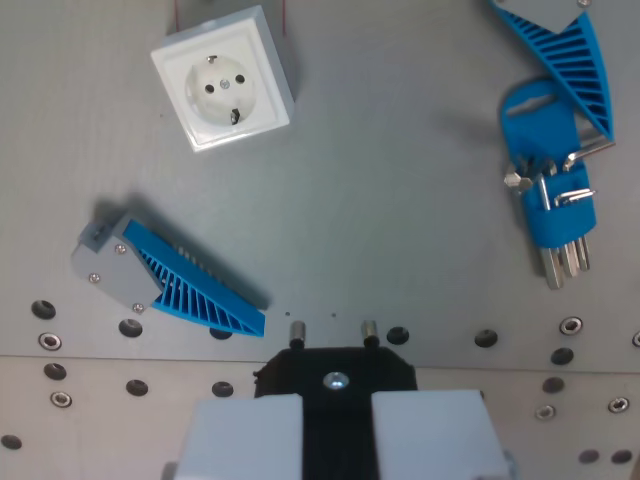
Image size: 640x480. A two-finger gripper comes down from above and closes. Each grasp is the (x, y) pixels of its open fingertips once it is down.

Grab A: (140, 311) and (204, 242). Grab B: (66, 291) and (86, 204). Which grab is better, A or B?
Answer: A

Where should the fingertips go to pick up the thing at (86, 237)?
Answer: [[94, 289], [155, 198]]

